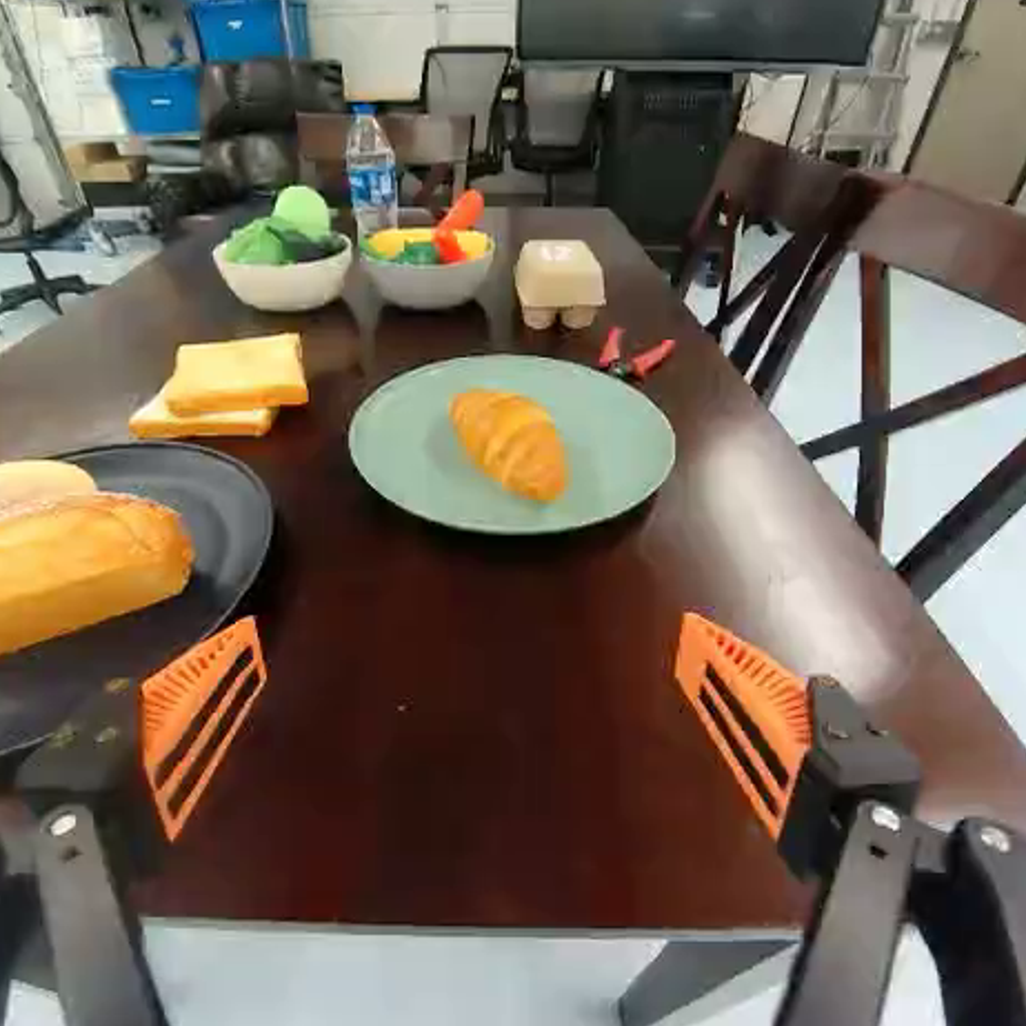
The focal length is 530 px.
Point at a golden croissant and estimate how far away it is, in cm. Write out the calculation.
Location: (509, 440)
Edges: (488, 475), (536, 403)
Span in pixels = √((536 - 488)² + (475 - 403)²) = 87 px
True span ≈ 6.4 cm
Distance from the camera = focal length · true span / span in pixels = 530 · 6.4 / 87 = 39.0 cm
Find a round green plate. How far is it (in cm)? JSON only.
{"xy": [391, 445], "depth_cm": 42.9}
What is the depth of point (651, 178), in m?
2.746
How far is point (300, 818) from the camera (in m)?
0.226
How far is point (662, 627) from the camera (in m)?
0.302
